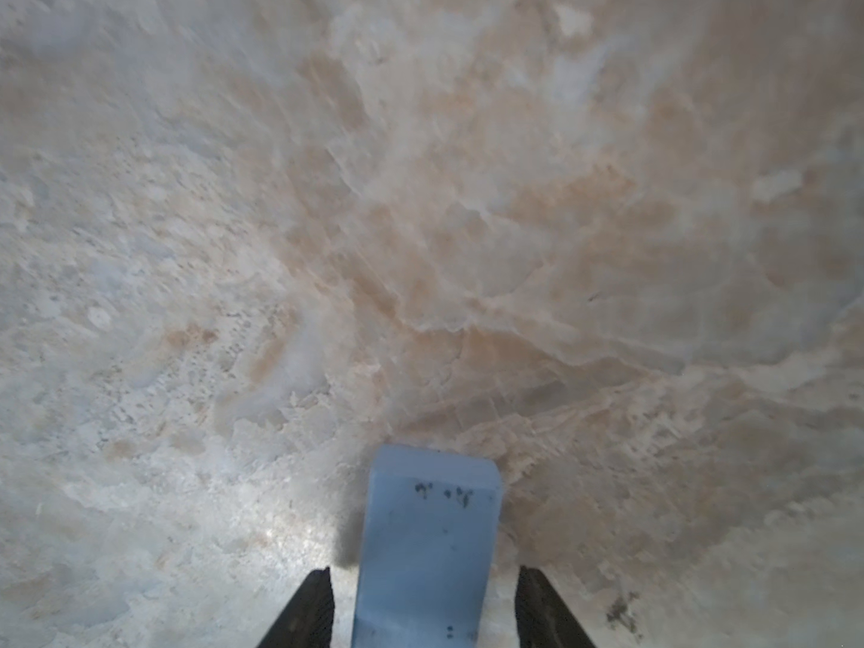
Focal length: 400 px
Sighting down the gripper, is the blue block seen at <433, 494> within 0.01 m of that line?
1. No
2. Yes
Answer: 1.
